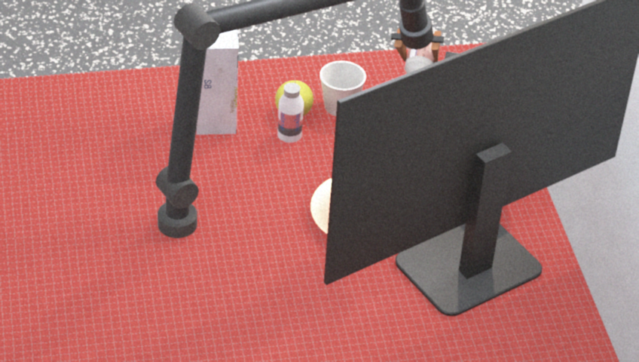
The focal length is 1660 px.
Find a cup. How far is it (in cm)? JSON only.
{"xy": [340, 82], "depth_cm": 321.6}
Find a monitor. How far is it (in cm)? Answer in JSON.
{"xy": [476, 151], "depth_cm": 270.5}
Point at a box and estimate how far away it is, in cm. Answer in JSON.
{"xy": [220, 87], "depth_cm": 306.0}
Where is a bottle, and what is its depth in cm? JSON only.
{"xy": [290, 114], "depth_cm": 308.2}
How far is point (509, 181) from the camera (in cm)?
281.2
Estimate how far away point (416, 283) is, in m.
2.860
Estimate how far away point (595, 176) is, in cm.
338.9
